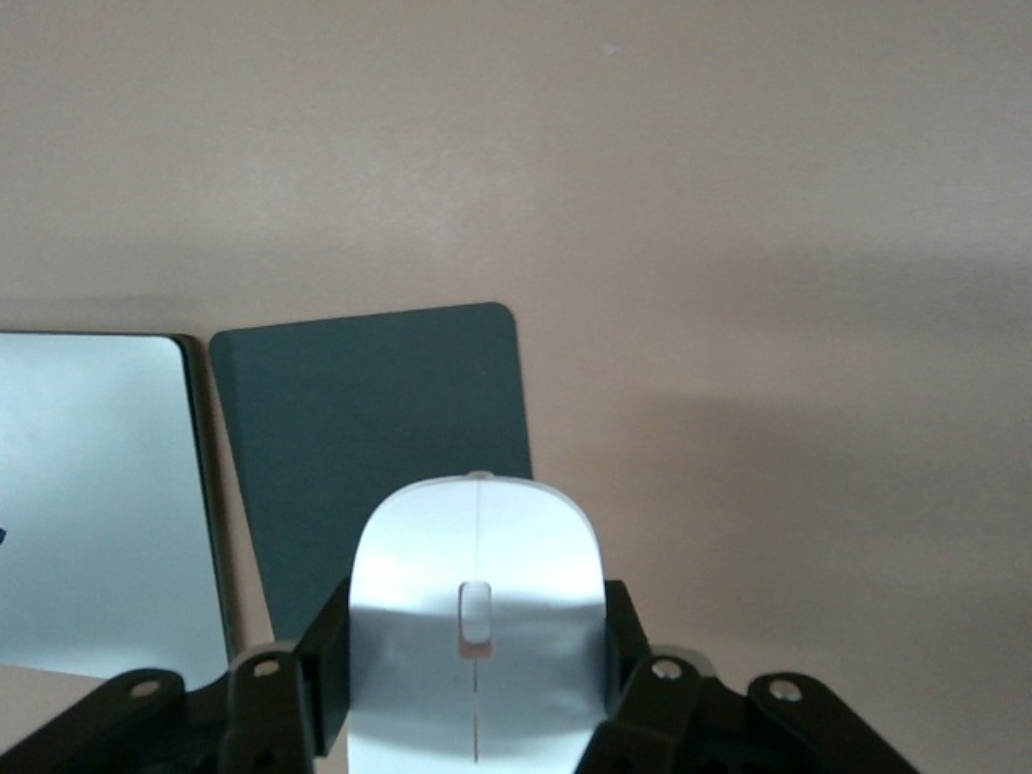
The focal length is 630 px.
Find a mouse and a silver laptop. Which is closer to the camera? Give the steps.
Mouse: pixel (478, 597), depth ≈ 13.0 cm
Silver laptop: pixel (108, 581), depth ≈ 35.6 cm
Compare the depths: 13.0 < 35.6
Closer: mouse
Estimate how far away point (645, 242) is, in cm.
26.8
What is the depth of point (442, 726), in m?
0.130
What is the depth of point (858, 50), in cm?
23.7
